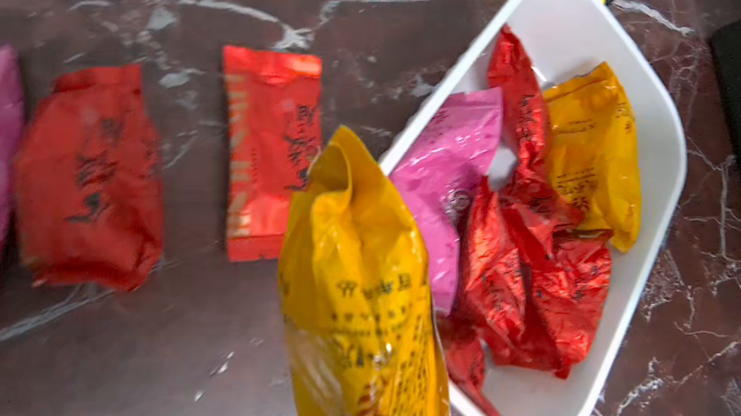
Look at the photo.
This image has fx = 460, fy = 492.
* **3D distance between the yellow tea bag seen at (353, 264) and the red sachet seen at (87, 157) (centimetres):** 16
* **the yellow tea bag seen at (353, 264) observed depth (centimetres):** 8
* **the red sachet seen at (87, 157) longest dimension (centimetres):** 8
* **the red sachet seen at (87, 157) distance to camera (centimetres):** 19
